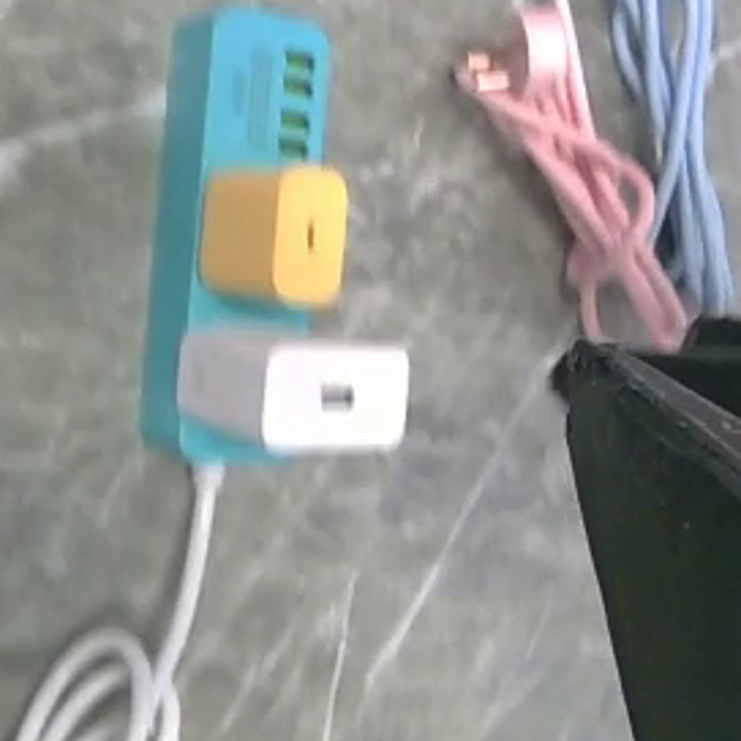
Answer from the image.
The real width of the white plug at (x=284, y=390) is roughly 4 cm.
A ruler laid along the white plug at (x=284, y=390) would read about 8 cm.
